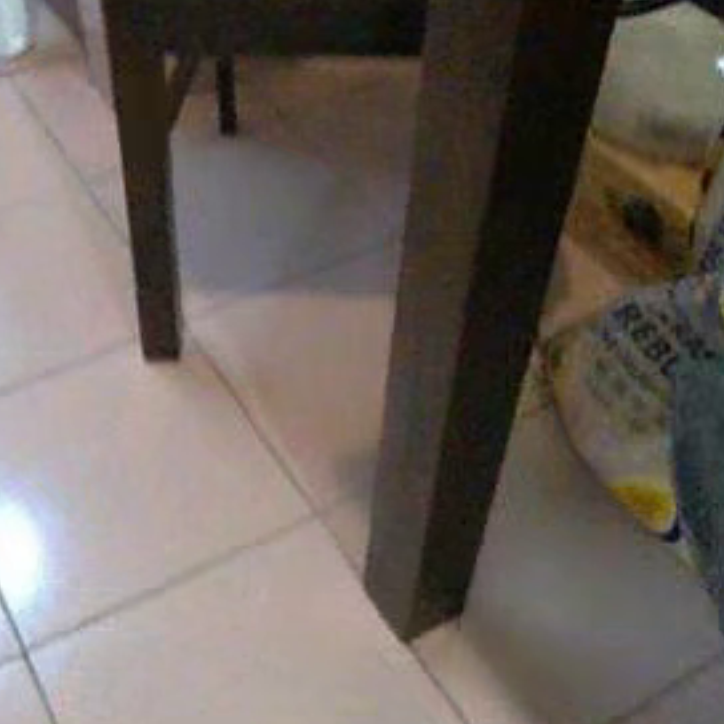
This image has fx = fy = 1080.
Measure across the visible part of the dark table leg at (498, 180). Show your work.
True size: about 7.7 cm
Endpoints: (413, 171), (569, 189)
Size in pixels = sqrt((569 - 413)^2 + (189 - 171)^2) = 157 px
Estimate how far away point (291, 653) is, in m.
0.857
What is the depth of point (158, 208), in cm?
93.9
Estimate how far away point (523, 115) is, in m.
0.481
